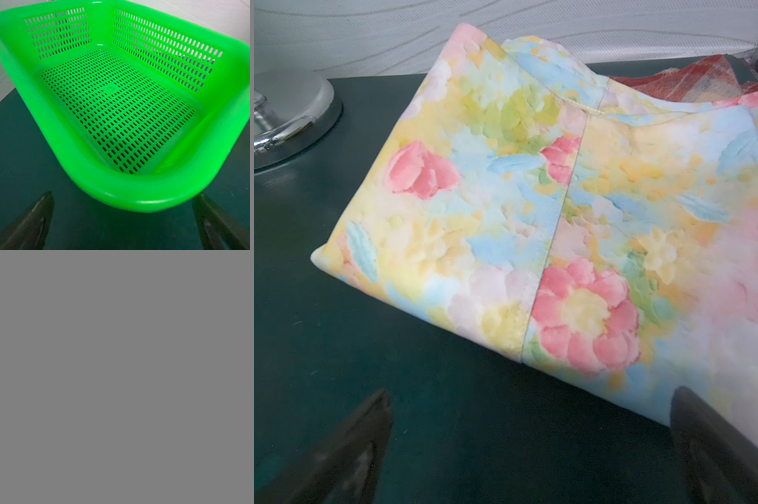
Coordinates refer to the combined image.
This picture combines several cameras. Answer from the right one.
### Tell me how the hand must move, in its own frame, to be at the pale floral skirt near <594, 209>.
1.7 inches right, then 1.3 inches up, then 3.7 inches forward

